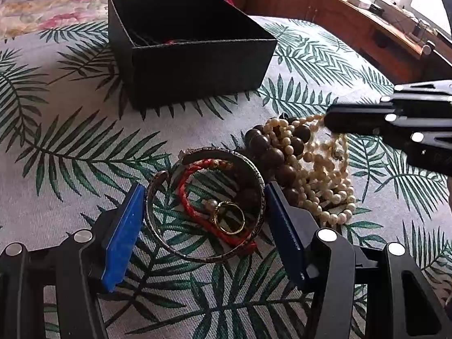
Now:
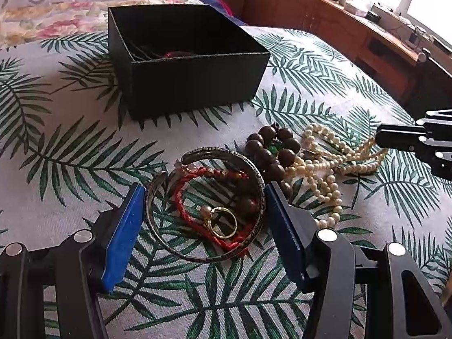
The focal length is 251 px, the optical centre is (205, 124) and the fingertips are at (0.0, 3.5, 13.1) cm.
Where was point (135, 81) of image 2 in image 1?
[136, 68]
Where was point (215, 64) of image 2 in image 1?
[219, 50]
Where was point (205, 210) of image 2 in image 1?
[211, 204]
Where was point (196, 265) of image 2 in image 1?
[199, 265]
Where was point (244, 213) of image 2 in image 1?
[251, 207]
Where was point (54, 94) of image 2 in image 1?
[52, 84]
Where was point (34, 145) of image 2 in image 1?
[31, 137]
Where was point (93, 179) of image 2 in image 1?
[92, 172]
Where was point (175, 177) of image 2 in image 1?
[179, 170]
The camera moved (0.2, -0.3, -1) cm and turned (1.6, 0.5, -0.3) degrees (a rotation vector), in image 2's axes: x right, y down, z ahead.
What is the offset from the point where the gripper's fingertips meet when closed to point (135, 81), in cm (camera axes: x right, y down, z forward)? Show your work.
Match in image 1: (136, 68)
Lens distortion: small
Without the rotation = (136, 68) rotated by (-1.6, -0.5, 0.3) degrees = (134, 75)
Disparity in y = 75 - 81 = -6 px, too small to triangulate
Depth by eye ~ 17.3 cm
Right of the camera ~ -5.0 cm
Down from the camera ~ -3.0 cm
Offset = (right, down, depth) - fingertips = (-5.0, -3.0, 17.3) - (0.0, 3.5, 13.1) = (-5.0, -6.5, 4.2) cm
Would closing now pinch that exact spot? no
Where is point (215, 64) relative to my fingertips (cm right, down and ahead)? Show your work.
Match in image 1: (219, 50)
Lens distortion: small
Without the rotation = (219, 50) rotated by (-1.6, -0.5, 0.3) degrees = (217, 58)
Disparity in y = 58 - 64 = -6 px, too small to triangulate
Depth by eye ~ 19.6 cm
Right of the camera = (x - centre x) * depth / focal length = (215 - 205) * 19.6 / 251 = 0.8 cm
Down from the camera = (y - centre y) * depth / focal length = (64 - 124) * 19.6 / 251 = -4.7 cm
Offset = (right, down, depth) - fingertips = (0.8, -4.7, 19.6) - (0.0, 3.5, 13.1) = (0.8, -8.2, 6.5) cm
Would closing now pinch that exact spot? no
